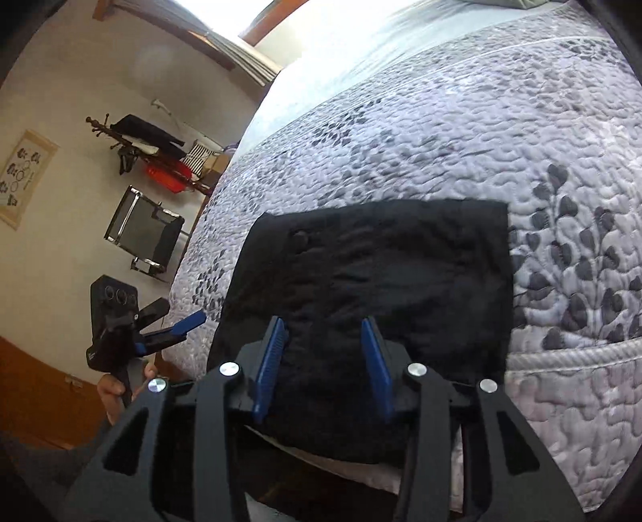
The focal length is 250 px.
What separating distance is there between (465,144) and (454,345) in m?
0.223

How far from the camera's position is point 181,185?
2.036 meters

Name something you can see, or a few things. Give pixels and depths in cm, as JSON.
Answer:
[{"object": "folding chair", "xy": [144, 233], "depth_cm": 155.0}, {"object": "coat rack", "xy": [136, 149], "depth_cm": 151.8}]

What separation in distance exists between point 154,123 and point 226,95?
33.21 inches

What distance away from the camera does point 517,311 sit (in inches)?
5.75

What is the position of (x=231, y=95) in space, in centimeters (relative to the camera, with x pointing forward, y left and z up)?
(196.9, 92.6, 170.7)

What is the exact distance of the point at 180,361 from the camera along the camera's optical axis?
0.517m

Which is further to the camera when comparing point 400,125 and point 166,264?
point 166,264

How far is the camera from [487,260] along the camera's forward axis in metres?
0.170

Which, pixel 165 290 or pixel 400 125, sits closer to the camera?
pixel 400 125

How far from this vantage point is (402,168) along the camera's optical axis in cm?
28.5

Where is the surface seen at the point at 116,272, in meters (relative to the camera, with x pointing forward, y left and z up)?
(1.651, 1.862, -0.086)

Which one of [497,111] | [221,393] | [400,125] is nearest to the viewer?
[221,393]

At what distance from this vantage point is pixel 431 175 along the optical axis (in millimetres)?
249

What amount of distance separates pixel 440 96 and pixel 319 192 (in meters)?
0.265

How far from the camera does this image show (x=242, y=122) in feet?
7.610

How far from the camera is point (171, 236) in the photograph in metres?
1.778

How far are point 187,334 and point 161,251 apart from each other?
5.102 ft
